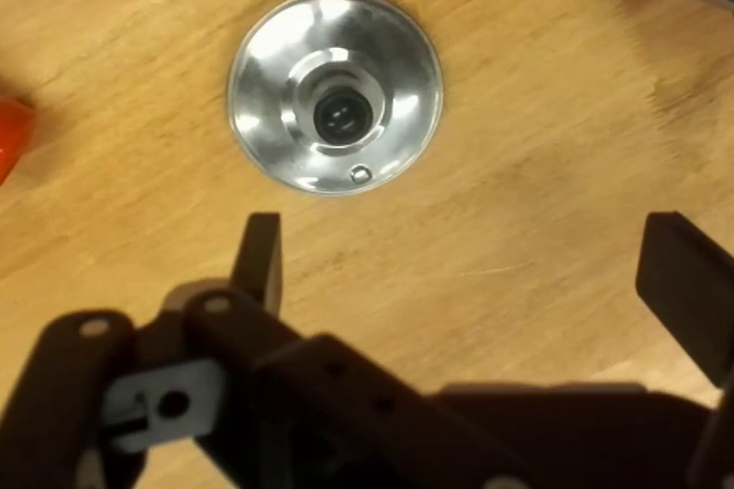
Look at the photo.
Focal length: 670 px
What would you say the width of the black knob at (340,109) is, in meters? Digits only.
0.024

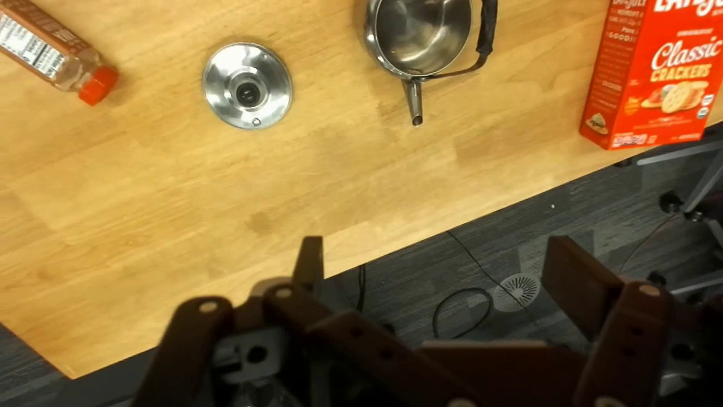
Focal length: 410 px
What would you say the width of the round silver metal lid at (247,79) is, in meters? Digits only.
0.094

